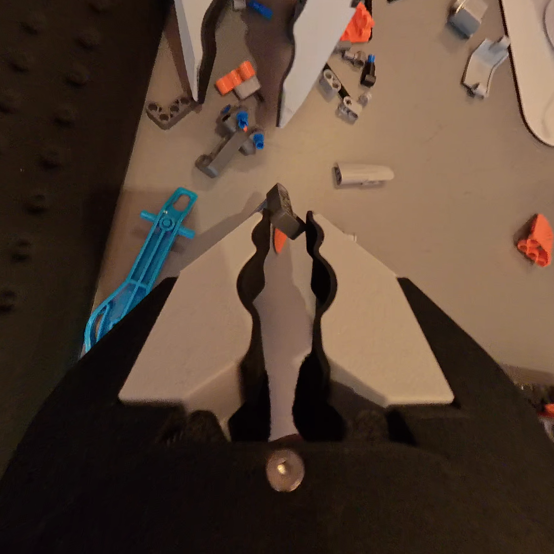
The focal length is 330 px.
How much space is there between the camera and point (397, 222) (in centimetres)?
21.4

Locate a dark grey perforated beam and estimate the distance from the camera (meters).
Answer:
(284, 212), 0.130 meters

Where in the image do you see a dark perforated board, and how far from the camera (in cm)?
[6, 109], 14.5 cm

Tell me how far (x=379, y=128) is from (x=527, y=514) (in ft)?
0.725

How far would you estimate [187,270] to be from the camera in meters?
0.097

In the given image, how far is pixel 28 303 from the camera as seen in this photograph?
0.143m

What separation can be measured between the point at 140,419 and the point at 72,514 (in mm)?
16

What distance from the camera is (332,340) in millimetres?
77

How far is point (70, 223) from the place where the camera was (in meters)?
0.150

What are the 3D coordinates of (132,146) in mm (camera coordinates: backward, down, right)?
(-172, -72, -77)

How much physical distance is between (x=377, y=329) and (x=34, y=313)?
5.59 inches

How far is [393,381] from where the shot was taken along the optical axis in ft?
0.224

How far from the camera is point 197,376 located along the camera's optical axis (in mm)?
70

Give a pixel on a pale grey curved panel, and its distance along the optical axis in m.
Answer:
(362, 174), 0.203 m

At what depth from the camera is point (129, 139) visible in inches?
6.55

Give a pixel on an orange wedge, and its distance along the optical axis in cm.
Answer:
(536, 239), 22.3 cm

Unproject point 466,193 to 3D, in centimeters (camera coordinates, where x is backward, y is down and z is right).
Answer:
(-23.1, -6.4, 14.1)
